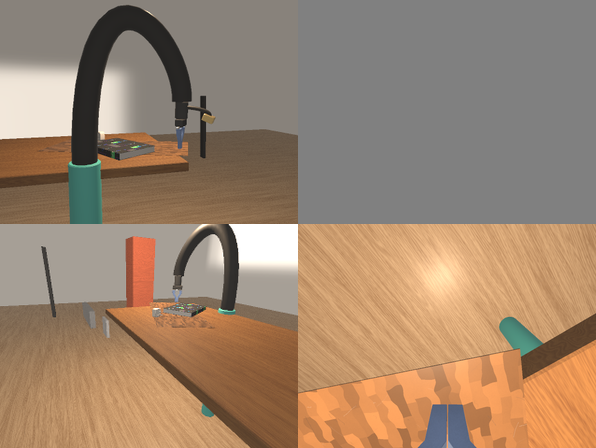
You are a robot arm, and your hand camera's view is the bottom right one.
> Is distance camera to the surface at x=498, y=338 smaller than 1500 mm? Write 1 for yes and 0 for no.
1
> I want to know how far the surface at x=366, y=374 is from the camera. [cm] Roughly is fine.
99 cm
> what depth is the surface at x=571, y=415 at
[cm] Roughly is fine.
15 cm
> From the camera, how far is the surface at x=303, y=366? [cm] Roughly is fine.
97 cm
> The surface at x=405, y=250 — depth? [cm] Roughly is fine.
76 cm
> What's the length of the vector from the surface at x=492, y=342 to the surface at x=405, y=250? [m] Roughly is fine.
0.56 m
